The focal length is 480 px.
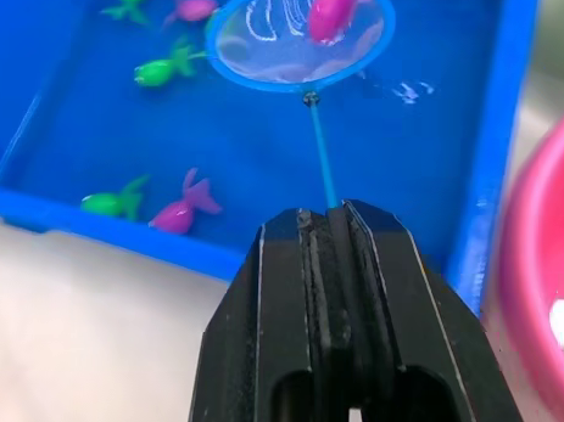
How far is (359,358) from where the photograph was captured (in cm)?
6.2

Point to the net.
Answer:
[282,43]

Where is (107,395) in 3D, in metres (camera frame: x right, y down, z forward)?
(-0.085, 0.091, 0.240)

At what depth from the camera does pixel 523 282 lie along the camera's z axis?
11.4 cm

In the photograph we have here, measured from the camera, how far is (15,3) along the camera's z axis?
0.27 meters

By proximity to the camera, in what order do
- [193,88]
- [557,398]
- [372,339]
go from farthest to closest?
[193,88], [557,398], [372,339]

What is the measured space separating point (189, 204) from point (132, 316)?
2.56 inches

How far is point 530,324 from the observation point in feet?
0.36

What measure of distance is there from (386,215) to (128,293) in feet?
0.66

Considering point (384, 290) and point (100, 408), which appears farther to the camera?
point (100, 408)

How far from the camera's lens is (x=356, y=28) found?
19.2 centimetres

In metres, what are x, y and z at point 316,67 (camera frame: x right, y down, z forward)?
(0.014, -0.059, 0.192)

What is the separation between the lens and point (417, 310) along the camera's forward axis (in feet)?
0.20

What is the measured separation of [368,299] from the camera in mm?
66

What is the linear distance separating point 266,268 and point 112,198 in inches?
7.86

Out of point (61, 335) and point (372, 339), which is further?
point (61, 335)

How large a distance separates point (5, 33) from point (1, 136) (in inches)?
2.28

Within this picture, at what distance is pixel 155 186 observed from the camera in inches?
9.87
